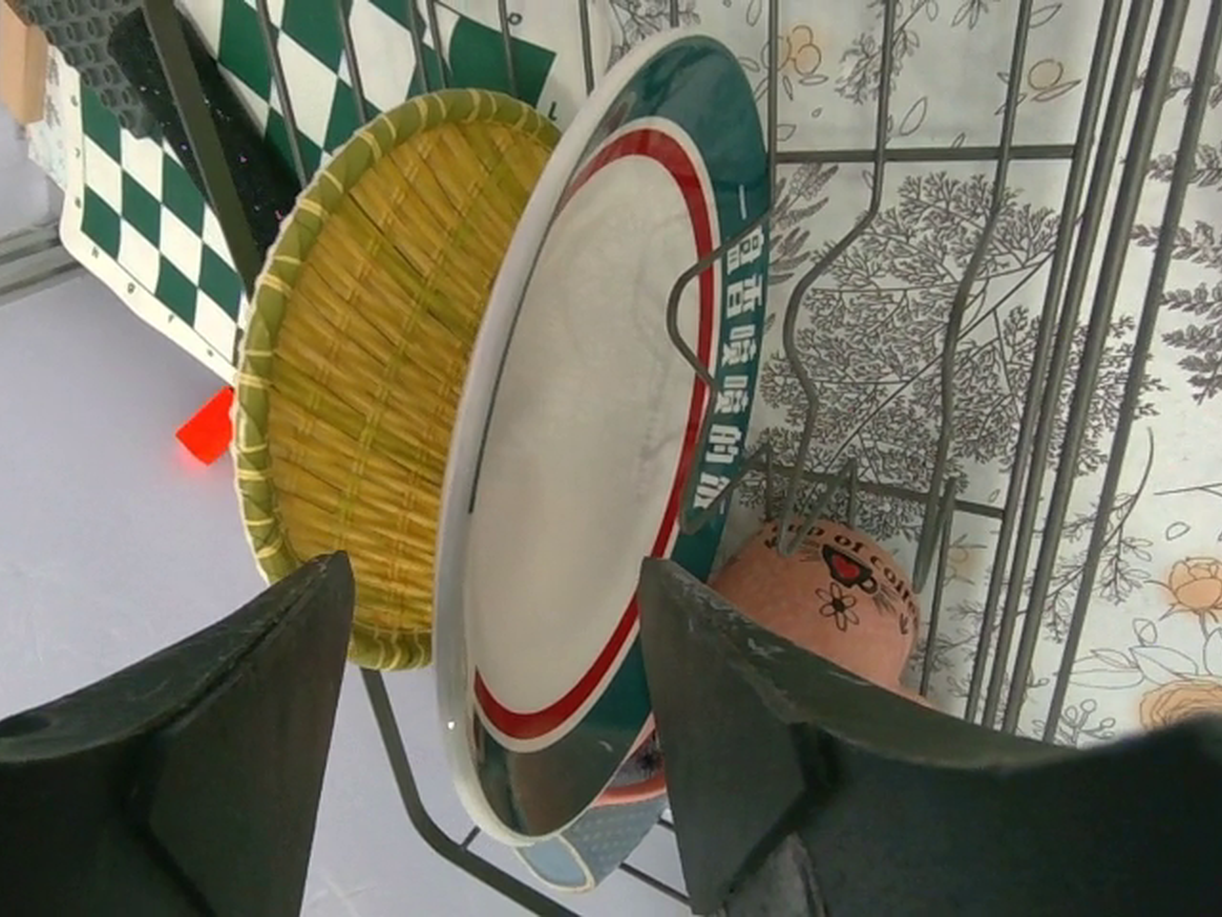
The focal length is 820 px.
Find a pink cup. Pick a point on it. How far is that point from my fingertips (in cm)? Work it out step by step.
Where the fingertips would meet: pixel (488, 571), depth ≈ 14.9 cm
Pink cup: pixel (823, 593), depth ≈ 25.7 cm
Forward = object depth - fingertip depth = 25.7 - 14.9 = 10.8 cm
Right of the fingertips ≈ 10.4 cm
Down from the fingertips ≈ 2.1 cm
Straight-line distance = sqrt(forward^2 + right^2 + down^2) = sqrt(10.8^2 + 10.4^2 + 2.1^2) = 15.1 cm
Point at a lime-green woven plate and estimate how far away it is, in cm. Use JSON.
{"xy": [356, 363], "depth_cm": 22.7}
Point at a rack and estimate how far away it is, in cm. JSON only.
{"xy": [1005, 287], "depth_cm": 24.1}
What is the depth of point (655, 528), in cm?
28.1
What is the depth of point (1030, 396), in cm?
22.8
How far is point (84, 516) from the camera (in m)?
0.531
